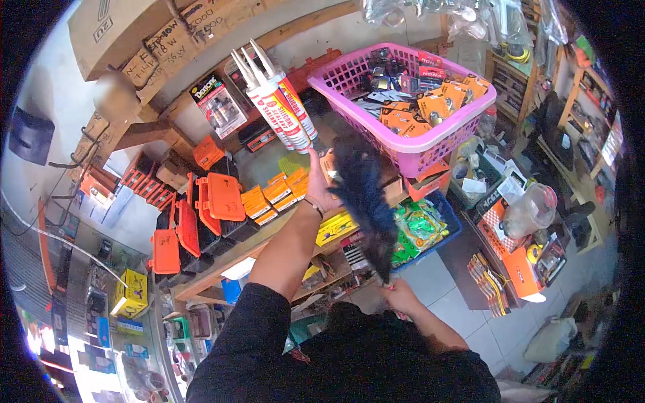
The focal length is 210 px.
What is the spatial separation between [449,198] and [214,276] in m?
0.906

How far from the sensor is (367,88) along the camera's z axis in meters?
0.551

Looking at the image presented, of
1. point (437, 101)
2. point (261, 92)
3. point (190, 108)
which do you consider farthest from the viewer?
point (190, 108)

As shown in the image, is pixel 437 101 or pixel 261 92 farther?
pixel 261 92

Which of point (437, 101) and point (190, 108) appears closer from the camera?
point (437, 101)

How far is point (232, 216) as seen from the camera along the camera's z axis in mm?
411

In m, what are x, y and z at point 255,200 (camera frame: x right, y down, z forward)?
(-0.133, -0.011, 0.449)

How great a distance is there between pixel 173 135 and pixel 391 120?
656 millimetres

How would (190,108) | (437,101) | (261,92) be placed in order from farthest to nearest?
(190,108)
(261,92)
(437,101)

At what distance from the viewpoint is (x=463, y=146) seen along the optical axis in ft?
2.181

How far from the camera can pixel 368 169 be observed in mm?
403

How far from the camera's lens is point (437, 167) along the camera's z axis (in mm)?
541

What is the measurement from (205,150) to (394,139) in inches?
22.47

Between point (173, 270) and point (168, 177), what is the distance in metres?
0.314

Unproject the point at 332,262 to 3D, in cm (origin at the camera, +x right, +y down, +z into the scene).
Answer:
(7.9, 26.1, 90.7)

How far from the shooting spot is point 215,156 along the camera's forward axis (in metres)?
0.601

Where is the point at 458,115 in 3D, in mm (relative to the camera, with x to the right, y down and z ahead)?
(238, -149, 257)

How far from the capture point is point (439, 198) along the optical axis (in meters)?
0.767

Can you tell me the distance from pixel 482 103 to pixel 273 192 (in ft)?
1.534

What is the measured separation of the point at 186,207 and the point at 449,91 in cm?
67.5

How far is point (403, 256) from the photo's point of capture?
0.700m

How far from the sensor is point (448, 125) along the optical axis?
0.263 meters
